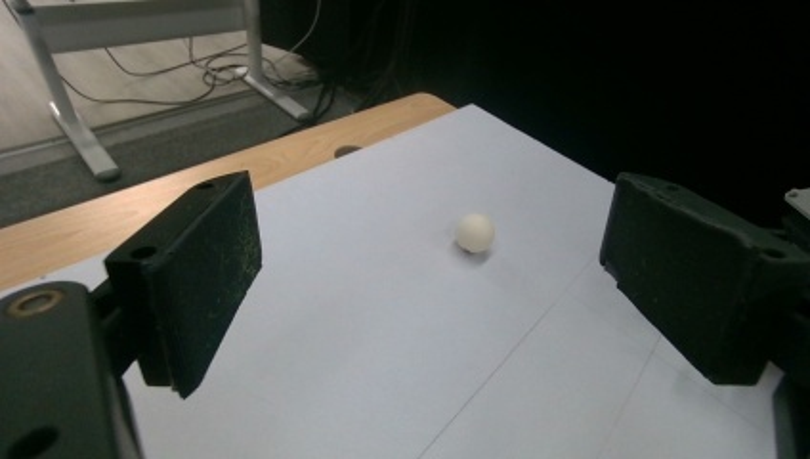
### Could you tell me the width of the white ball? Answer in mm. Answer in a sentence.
Side to side, the width of the white ball is about 38mm.

